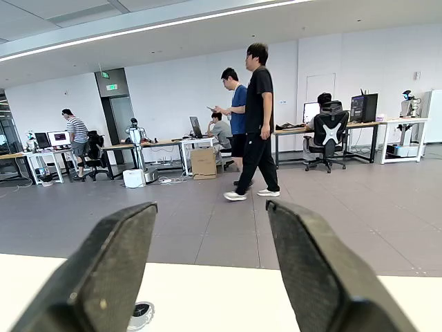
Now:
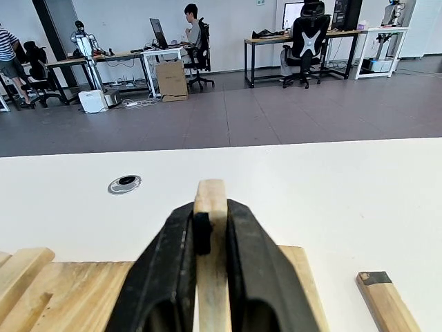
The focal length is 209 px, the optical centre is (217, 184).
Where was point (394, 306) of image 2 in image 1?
out of view
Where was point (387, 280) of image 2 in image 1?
out of view
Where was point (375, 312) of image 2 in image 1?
out of view
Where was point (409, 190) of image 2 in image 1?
out of view
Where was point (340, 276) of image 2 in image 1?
out of view
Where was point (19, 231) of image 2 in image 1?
out of view
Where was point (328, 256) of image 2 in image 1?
out of view
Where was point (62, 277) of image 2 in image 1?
out of view
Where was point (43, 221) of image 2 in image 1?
out of view
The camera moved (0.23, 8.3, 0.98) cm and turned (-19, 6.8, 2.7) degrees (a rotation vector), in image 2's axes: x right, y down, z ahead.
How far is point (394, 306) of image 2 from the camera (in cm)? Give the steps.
Same point in image 1: out of view, so can't triangulate
Estimated depth ≈ 17.5 cm
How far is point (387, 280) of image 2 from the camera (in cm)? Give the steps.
Same point in image 1: out of view, so can't triangulate
Estimated depth ≈ 19.6 cm
